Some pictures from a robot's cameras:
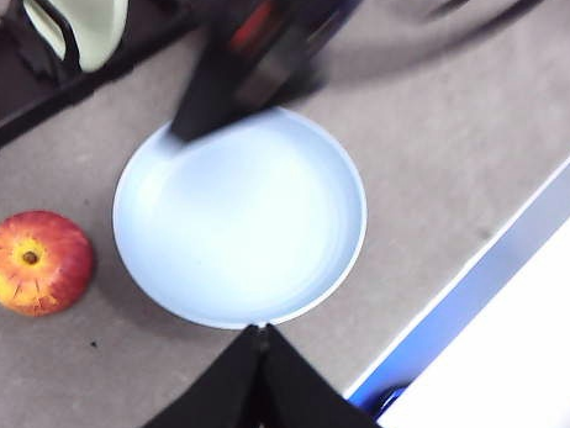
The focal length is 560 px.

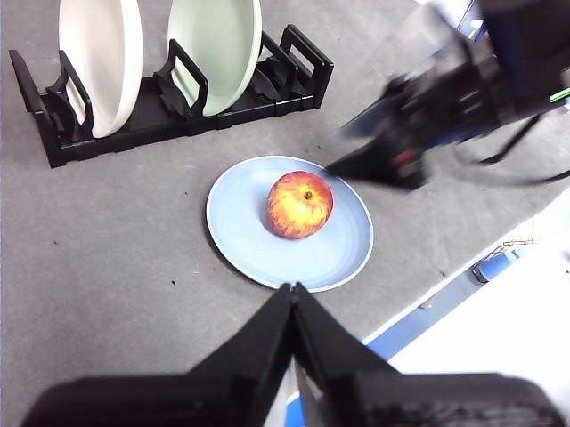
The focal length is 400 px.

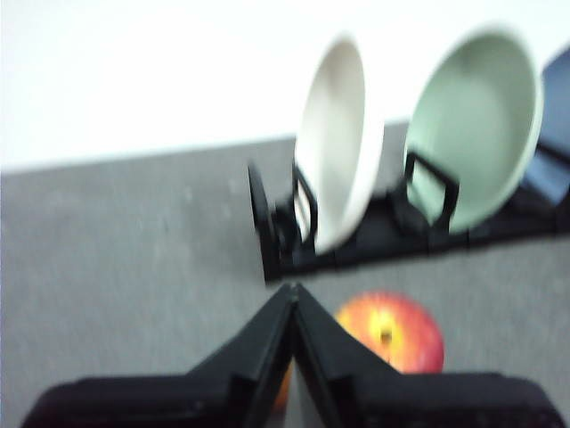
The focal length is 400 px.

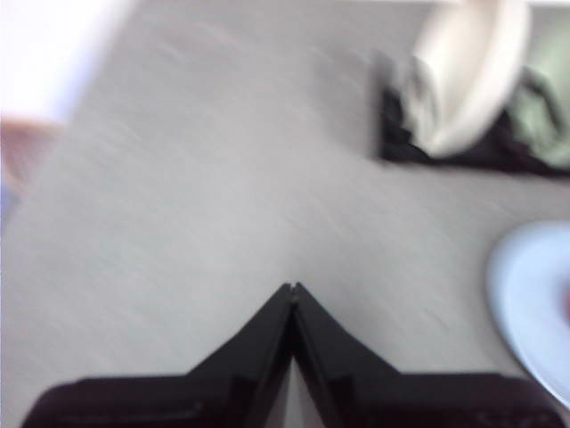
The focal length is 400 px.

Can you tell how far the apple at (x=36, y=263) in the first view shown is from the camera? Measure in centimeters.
37.4 cm

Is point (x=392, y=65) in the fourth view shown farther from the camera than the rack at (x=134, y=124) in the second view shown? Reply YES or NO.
YES

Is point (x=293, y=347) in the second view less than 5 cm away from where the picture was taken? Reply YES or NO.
NO

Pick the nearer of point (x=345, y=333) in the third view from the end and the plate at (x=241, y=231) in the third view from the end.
Point (x=345, y=333) in the third view from the end

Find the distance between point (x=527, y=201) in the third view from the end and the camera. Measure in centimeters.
62.6 cm

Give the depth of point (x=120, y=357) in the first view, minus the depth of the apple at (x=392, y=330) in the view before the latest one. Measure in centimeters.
14.9 cm

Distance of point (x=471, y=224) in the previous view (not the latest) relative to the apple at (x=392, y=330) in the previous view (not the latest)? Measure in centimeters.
19.2 cm

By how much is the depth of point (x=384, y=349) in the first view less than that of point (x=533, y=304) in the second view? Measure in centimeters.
9.6 cm

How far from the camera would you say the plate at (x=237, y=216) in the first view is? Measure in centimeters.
45.2 cm

